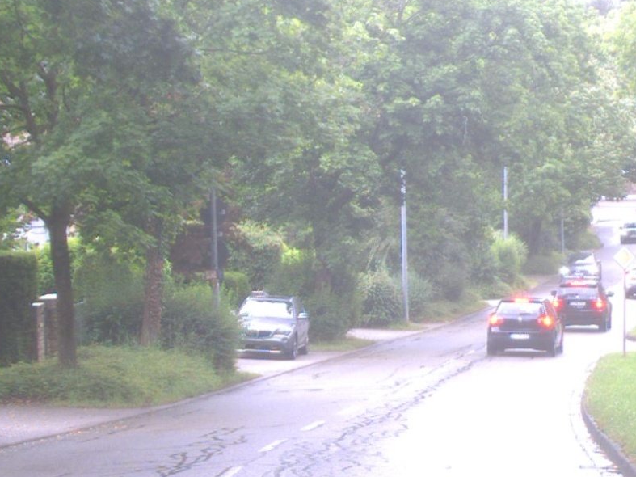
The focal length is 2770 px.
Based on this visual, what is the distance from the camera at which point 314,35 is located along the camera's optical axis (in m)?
44.8

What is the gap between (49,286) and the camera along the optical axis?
5797cm

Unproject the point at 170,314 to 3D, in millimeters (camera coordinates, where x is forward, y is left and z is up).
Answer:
(54732, 2906, -1474)

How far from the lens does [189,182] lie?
54.3m

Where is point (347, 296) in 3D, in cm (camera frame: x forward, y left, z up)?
(7803, -81, -163)

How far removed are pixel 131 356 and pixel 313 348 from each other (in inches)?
815

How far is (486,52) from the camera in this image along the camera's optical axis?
3004 inches

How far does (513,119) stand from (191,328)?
23461 millimetres

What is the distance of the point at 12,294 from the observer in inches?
2185

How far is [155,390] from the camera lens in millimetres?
47926

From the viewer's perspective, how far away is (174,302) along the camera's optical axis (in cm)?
5445

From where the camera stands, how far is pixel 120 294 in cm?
5552

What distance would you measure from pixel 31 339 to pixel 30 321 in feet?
1.19

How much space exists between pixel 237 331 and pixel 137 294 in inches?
84.1

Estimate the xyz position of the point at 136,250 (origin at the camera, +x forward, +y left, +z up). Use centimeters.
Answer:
(5833, 379, -24)

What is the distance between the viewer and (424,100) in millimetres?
75203
